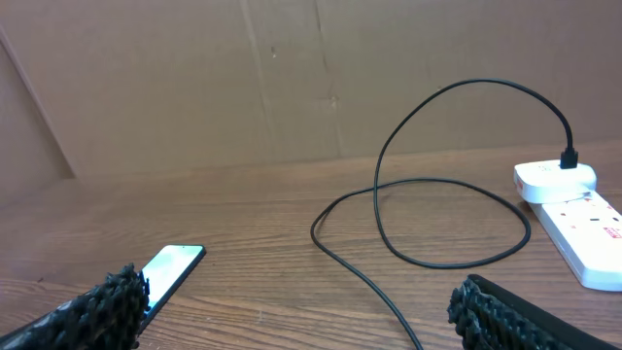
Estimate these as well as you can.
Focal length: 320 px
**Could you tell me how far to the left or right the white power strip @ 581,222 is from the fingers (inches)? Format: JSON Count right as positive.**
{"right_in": 10.9}

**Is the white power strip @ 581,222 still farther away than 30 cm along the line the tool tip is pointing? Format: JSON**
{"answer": false}

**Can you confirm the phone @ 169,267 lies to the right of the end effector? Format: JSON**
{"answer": false}

